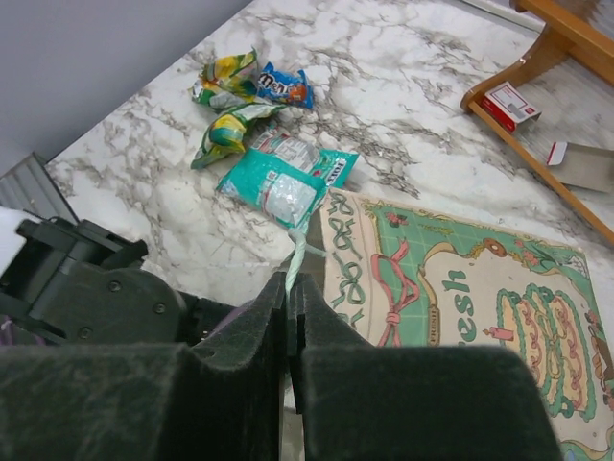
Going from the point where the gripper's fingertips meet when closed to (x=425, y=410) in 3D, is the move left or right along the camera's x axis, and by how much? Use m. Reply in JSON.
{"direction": "right", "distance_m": 0.016}

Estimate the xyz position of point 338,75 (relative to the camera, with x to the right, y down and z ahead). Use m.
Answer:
(0.049, -0.260, 0.624)

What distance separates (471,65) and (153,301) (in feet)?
1.901

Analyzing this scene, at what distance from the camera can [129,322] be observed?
0.637ft

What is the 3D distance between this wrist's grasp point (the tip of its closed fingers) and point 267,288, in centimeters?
2.8

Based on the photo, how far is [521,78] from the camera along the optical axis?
1.717 feet

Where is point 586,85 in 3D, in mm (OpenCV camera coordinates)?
(384, -202, 515)

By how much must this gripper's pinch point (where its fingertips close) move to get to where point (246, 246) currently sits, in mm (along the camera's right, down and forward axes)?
(-80, 1, 375)

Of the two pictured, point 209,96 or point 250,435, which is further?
point 209,96

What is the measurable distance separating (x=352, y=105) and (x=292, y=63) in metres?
0.153

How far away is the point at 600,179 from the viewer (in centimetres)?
44.6

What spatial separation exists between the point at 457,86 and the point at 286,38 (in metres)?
0.324

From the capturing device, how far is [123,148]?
2.166ft

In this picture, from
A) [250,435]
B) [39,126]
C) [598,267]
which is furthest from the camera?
[39,126]

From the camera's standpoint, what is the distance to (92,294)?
0.193 meters

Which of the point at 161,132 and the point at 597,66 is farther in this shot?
the point at 161,132

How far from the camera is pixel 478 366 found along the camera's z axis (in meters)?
0.033

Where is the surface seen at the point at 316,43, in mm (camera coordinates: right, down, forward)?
(13, -335, 667)

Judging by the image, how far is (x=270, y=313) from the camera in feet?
0.324

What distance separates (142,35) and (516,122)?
651 mm

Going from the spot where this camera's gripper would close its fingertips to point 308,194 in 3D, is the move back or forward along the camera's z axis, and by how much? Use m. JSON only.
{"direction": "forward", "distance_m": 0.348}

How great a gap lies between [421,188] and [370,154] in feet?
0.299

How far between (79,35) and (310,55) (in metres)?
0.391

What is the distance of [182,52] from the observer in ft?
2.489

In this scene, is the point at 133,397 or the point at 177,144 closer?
the point at 133,397

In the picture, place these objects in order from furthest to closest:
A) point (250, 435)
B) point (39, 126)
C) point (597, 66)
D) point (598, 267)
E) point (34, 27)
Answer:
point (39, 126) → point (34, 27) → point (597, 66) → point (598, 267) → point (250, 435)

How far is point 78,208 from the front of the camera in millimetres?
624
